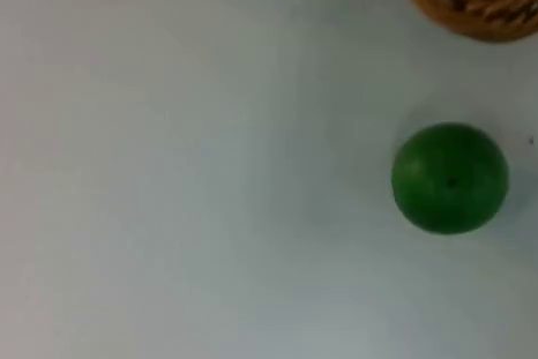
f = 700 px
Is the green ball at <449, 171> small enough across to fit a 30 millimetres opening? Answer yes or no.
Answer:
No.
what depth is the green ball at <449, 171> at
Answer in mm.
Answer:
249 millimetres.
